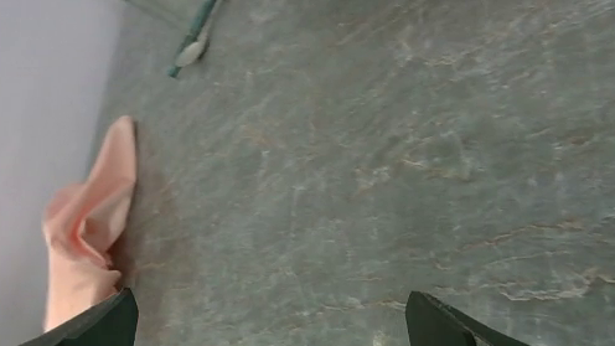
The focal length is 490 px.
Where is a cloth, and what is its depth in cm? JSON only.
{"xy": [84, 217], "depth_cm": 55.1}
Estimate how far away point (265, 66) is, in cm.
44.5
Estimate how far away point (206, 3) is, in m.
0.57
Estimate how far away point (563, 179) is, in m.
0.22
